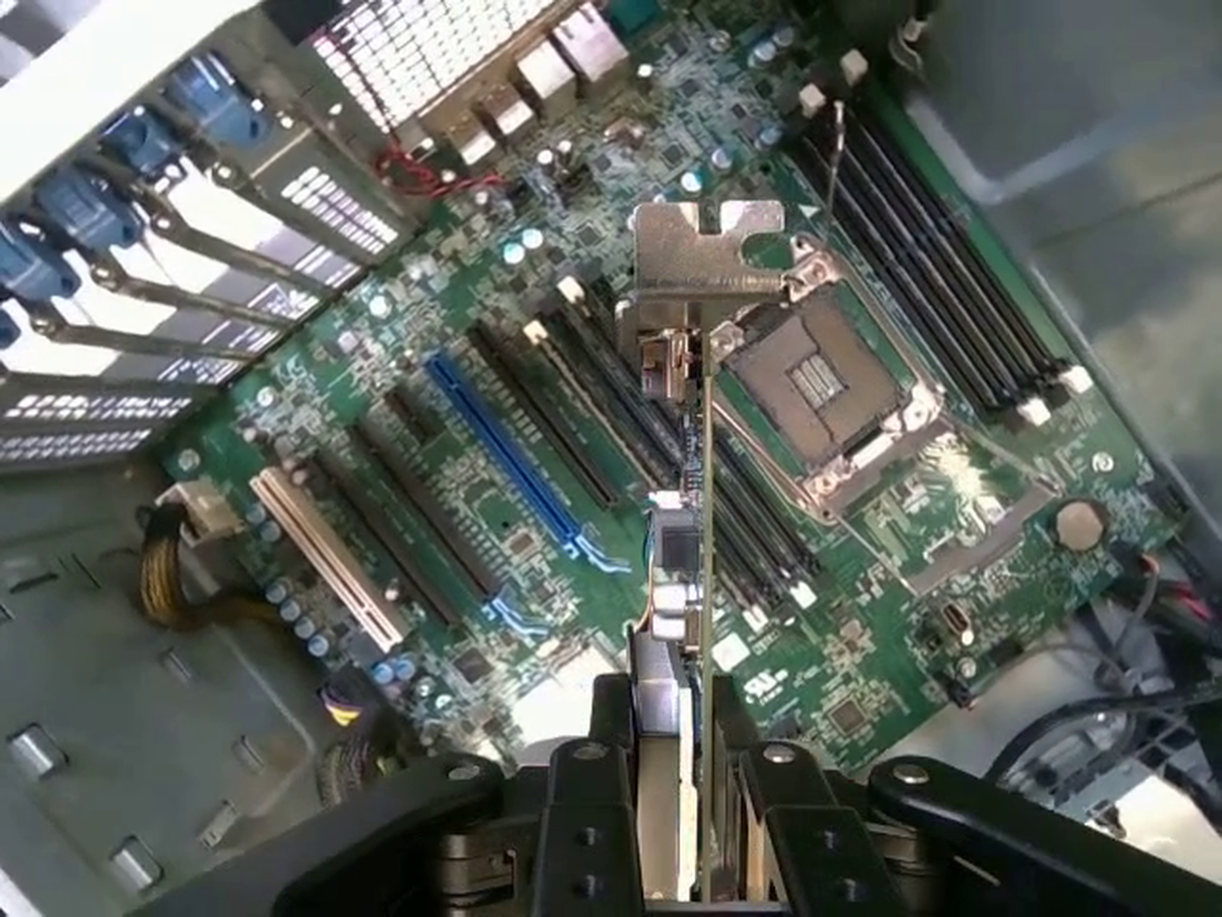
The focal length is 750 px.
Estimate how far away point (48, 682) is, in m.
0.20
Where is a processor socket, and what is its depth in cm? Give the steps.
Location: (827, 383)
Endpoints: (748, 446), (894, 326)
Size in the image = √((894 − 748)² + (446 − 326)²) = 189 px
Actual size ≈ 7.5 cm
Distance from the camera = focal length × actual size ÷ size in the image = 750 × 7.5 ÷ 189 = 29.8 cm
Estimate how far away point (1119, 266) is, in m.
0.25
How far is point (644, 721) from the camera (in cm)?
13.0
